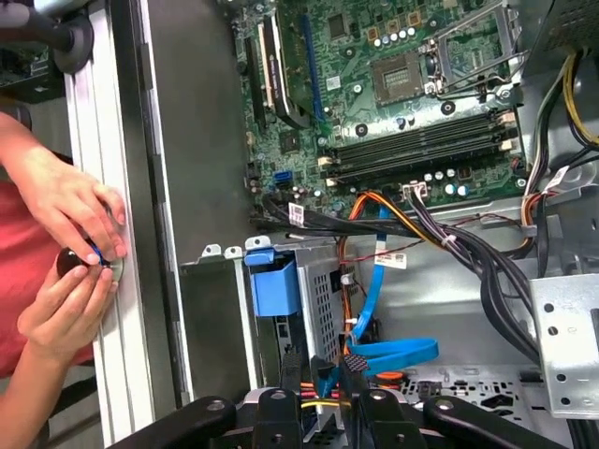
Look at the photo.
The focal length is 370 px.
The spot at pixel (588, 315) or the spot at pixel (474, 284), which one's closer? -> spot at pixel (588, 315)
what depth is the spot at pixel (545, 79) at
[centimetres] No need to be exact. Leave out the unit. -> 29
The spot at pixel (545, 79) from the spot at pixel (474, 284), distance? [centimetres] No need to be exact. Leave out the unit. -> 18
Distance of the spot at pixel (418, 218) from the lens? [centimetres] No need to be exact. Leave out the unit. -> 27
